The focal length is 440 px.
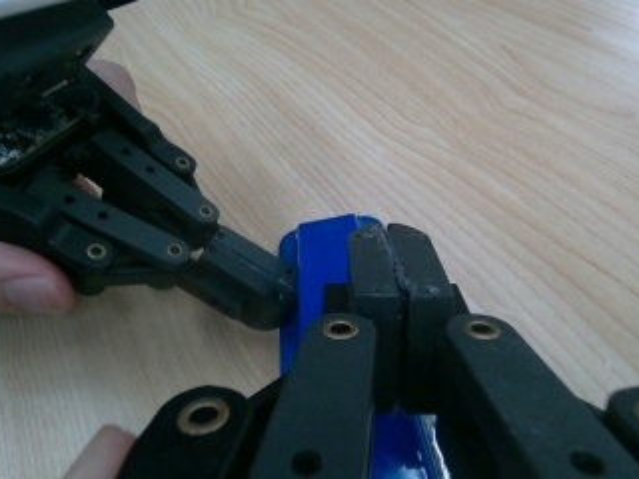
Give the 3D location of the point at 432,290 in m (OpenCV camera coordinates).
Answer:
(0.020, 0.009, 0.076)

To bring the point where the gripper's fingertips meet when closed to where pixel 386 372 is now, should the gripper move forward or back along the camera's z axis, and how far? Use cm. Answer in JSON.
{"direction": "back", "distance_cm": 3.4}

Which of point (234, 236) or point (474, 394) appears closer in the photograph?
point (474, 394)

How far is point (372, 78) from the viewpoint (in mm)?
281

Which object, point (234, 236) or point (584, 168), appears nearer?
point (234, 236)

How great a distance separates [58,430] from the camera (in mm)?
170

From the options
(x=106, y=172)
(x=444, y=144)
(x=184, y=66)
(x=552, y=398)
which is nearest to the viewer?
(x=552, y=398)

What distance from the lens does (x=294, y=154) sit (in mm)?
246

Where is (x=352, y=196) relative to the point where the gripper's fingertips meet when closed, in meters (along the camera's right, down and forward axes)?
(0.000, -0.028, 0.108)

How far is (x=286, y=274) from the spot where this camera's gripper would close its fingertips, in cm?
6.0

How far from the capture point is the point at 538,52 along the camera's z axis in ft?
0.899

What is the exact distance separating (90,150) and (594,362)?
0.634 feet

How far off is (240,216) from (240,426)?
0.569 feet

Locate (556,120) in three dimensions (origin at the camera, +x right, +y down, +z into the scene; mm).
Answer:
(132, -66, 233)

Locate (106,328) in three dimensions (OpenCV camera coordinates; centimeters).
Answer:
(-9.2, 3.9, 19.5)

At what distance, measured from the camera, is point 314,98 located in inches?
10.89

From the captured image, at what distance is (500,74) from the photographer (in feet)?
0.870

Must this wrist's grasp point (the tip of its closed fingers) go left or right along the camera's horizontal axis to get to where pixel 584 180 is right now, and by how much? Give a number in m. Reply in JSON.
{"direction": "right", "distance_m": 0.113}

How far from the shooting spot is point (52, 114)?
14.0 centimetres

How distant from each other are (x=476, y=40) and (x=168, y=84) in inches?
8.55

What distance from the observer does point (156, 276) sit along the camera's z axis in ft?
0.468

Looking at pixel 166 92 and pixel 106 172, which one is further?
pixel 166 92

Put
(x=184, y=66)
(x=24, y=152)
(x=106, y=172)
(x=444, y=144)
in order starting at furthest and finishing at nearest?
(x=184, y=66)
(x=444, y=144)
(x=106, y=172)
(x=24, y=152)

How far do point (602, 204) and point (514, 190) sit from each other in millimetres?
40

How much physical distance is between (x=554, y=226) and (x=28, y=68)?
0.198 metres

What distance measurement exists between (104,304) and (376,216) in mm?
131

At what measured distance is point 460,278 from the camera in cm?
18.2
